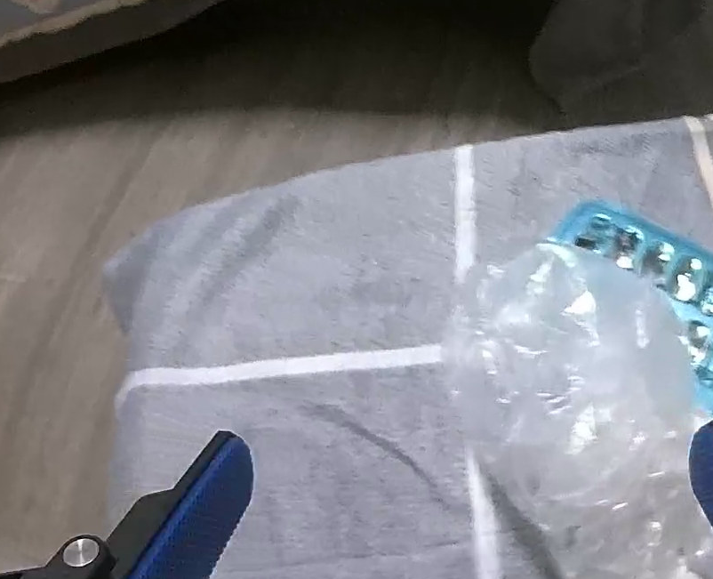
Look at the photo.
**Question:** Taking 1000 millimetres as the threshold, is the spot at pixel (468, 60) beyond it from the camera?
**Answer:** no

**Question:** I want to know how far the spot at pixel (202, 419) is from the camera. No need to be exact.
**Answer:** 214 millimetres

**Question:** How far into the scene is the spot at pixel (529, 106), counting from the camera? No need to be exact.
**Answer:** 582 millimetres

